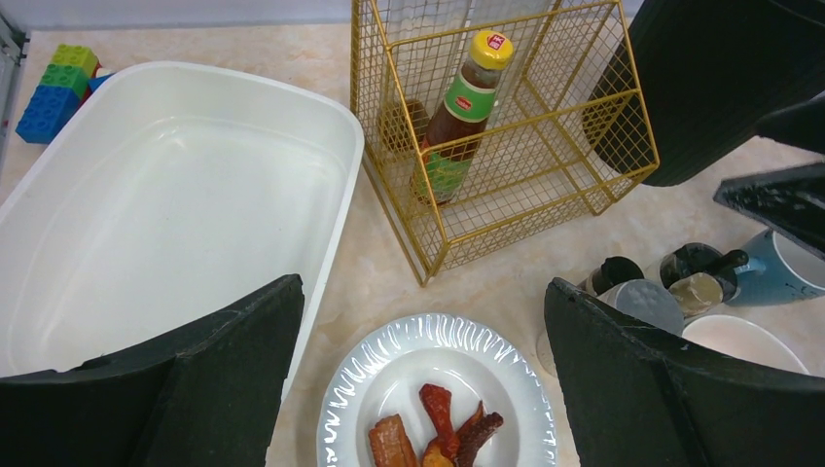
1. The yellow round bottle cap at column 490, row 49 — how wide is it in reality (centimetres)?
3.1
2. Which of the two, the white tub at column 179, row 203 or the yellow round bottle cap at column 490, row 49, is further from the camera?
white tub
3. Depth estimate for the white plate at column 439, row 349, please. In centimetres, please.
40.1
